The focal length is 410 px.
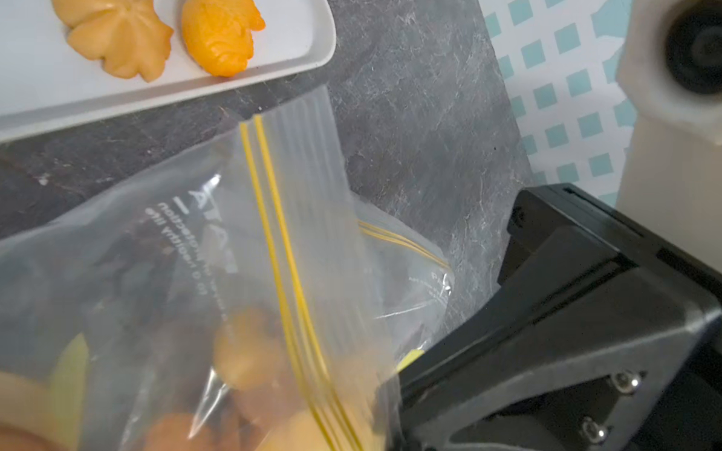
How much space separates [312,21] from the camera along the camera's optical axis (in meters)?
0.28

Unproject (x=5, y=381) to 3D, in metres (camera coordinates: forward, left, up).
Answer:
(0.138, 0.109, -0.046)

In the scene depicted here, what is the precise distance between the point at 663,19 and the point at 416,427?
0.327ft

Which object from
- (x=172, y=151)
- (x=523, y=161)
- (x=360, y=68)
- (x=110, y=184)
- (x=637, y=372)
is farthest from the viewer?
(x=523, y=161)

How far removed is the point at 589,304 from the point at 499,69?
54.3cm

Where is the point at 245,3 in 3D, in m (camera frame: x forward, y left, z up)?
(0.230, 0.060, 0.110)

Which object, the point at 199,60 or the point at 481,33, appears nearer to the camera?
the point at 199,60

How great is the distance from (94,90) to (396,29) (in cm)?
26.6

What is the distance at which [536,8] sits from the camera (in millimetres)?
554

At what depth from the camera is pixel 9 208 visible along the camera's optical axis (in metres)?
0.15

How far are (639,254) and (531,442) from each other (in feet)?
0.19

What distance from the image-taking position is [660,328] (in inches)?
3.43

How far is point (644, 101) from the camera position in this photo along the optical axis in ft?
0.28

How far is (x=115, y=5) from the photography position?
7.12 inches

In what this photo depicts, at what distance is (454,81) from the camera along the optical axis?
1.467ft

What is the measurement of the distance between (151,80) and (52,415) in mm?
129

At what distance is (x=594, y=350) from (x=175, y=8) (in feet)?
0.75

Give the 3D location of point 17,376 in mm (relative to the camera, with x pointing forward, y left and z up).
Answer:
(141, 108, -46)

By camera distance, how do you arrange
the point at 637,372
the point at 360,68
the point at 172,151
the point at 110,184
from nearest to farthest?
the point at 637,372
the point at 110,184
the point at 172,151
the point at 360,68

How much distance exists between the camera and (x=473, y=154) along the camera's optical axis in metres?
0.45

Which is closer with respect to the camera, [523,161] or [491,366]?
[491,366]

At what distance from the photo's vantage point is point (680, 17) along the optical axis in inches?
2.94

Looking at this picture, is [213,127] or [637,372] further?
[213,127]
